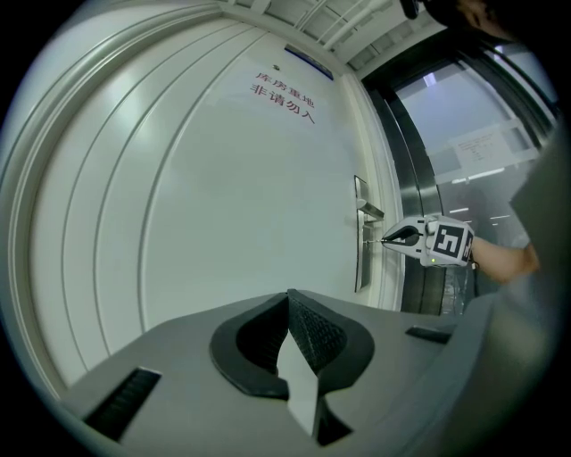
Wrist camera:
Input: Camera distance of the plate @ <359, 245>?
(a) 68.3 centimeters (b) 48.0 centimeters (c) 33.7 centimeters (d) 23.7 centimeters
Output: (c) 33.7 centimeters
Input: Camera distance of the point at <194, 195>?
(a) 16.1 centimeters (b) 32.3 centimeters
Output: (a) 16.1 centimeters
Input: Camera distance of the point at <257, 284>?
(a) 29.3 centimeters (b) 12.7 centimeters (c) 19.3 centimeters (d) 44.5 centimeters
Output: (c) 19.3 centimeters
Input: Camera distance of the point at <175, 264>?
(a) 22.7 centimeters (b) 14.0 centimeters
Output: (b) 14.0 centimeters
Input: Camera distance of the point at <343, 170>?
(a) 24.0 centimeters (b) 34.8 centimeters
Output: (b) 34.8 centimeters
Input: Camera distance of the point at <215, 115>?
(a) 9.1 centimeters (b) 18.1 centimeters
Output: (b) 18.1 centimeters
